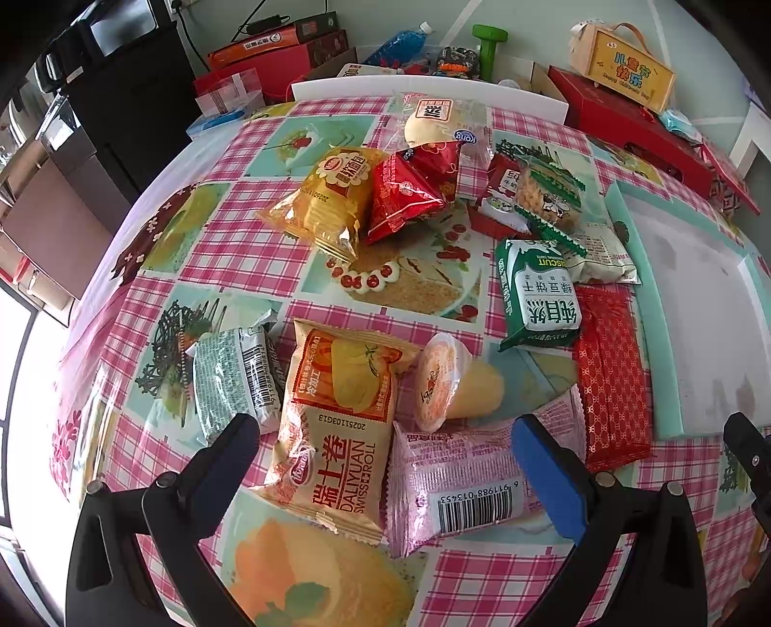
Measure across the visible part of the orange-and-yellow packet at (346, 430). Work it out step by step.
Physical size: about 5.2 cm
Opposite edges: (281, 415), (390, 441)
Size in pixels = sqrt((390 - 281)^2 + (441 - 415)^2) = 112 px
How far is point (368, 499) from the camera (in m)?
0.12
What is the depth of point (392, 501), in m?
0.12
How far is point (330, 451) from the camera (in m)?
0.12
